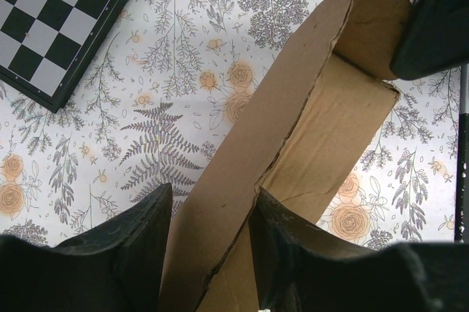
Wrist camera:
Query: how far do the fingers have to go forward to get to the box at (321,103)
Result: 2.9 cm
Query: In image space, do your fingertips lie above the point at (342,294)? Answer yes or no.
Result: Yes
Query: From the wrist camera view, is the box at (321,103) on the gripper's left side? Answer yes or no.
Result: No
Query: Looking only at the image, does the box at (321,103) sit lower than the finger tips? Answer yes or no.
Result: No
